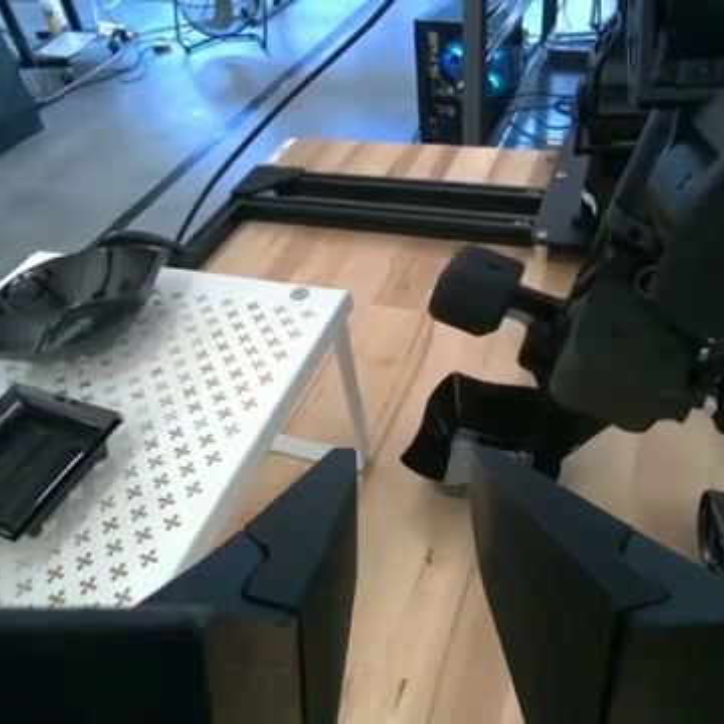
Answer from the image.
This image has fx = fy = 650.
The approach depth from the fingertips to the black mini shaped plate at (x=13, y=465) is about 13.9 centimeters.
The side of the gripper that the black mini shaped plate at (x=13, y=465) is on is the left.
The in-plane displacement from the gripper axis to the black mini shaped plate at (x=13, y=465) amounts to 15.2 centimeters left and 7.3 centimeters down.
